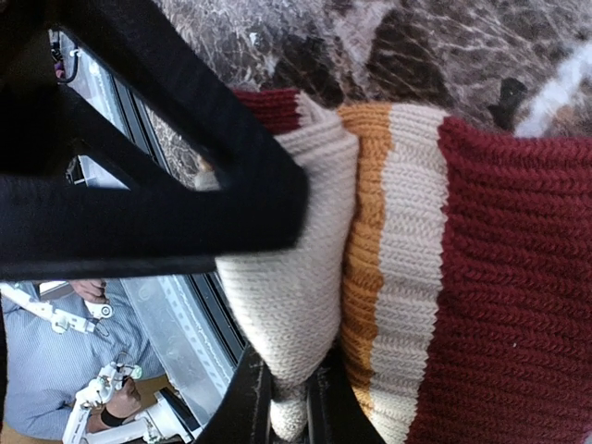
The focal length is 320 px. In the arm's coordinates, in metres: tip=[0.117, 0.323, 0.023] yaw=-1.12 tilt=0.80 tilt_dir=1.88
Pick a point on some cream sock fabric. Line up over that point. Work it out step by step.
Cream sock fabric: pixel (282, 293)
Where the gripper would land: (332, 305)
Error right in the image ≈ 0.004 m
Error up in the image ≈ 0.022 m
Image right, in the arm's axes = (cos(yaw), sin(yaw)) = (cos(-1.12), sin(-1.12)) = (0.436, -0.900)
Image up, in the arm's axes = (-sin(yaw), cos(yaw)) = (0.900, 0.436)
Move = error right × image right + error up × image up = 0.004 × (0.436, -0.900) + 0.022 × (0.900, 0.436) = (0.022, 0.006) m
Goal = tip + move = (0.117, 0.323) + (0.022, 0.006) = (0.139, 0.329) m
Distance to move = √(0.022² + 0.006²) = 0.023 m
Lined up before moving (within 0.02 m)? 0.023 ≥ 0.02, so no
